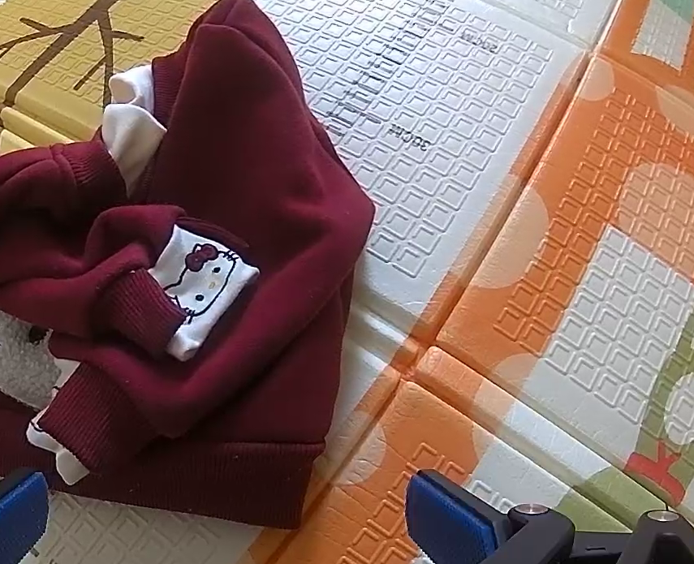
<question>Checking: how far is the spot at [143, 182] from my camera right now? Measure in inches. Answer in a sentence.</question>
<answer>In this image, the depth of the spot at [143, 182] is roughly 12.4 in.</answer>
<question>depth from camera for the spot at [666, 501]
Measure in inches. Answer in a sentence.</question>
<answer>The distance between the lens and the spot at [666, 501] is 12.0 in.</answer>
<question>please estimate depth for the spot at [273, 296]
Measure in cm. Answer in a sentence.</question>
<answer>In this image, the depth of the spot at [273, 296] is roughly 29.2 cm.</answer>
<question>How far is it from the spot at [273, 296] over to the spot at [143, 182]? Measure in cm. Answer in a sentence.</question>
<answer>The real-world distance between the spot at [273, 296] and the spot at [143, 182] is approximately 9.9 cm.</answer>
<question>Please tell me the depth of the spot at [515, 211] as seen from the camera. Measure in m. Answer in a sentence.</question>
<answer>Seen from the camera, the spot at [515, 211] lies at a depth of 0.379 m.</answer>
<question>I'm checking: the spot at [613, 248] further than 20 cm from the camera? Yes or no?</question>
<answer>Yes.</answer>
